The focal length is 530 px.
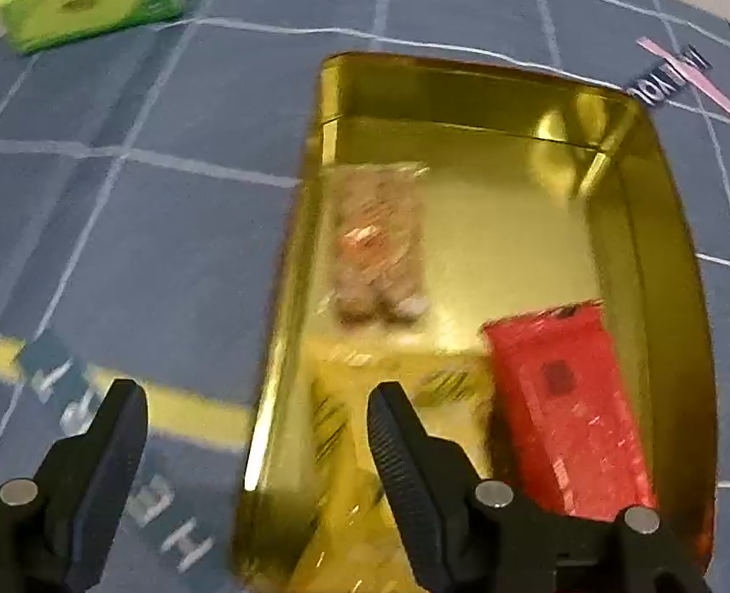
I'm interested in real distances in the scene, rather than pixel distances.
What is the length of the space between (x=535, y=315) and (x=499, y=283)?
0.144ft

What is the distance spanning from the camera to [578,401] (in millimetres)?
183

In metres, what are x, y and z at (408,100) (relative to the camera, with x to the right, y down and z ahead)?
(0.026, -0.104, 0.267)

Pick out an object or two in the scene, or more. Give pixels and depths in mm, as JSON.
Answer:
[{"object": "blurred gold rectangular tin", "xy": [683, 260], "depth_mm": 208}]

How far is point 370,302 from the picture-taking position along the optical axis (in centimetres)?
22.0

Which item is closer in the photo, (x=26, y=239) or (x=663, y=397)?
(x=663, y=397)

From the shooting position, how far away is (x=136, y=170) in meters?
0.258

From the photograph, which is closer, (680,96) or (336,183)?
(336,183)

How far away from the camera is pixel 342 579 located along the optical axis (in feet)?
0.476

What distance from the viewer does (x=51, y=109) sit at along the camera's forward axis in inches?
10.95

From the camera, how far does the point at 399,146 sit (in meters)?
0.275

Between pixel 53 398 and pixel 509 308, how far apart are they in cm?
21.3

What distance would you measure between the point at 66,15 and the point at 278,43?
15.7cm

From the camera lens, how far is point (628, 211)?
265 mm

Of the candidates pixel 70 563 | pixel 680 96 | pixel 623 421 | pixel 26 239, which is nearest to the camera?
pixel 70 563

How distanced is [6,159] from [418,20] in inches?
11.51

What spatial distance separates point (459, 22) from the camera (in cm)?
33.0

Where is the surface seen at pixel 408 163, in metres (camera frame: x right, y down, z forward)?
(0.025, -0.070, 0.271)
